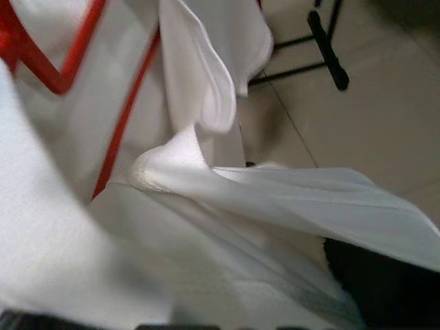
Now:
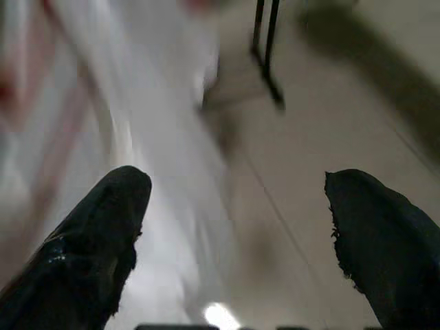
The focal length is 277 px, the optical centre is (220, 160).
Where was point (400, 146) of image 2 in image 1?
out of view
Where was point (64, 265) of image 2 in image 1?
on the gripper
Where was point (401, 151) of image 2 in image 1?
out of view
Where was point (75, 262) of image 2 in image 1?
on the gripper
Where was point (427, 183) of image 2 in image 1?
out of view
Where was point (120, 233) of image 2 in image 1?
on the gripper
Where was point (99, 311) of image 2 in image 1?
on the gripper
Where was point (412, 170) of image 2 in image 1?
out of view
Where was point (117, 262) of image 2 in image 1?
on the gripper
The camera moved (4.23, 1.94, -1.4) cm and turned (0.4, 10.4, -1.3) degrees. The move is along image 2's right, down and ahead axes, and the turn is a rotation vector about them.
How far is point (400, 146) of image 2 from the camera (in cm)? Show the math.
Match in image 1: out of view, so can't triangulate
Depth by eye: about 96.9 cm
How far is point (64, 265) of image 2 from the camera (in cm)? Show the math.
Match in image 1: it moves with the camera, so can't triangulate
Depth by eye: about 5.9 cm
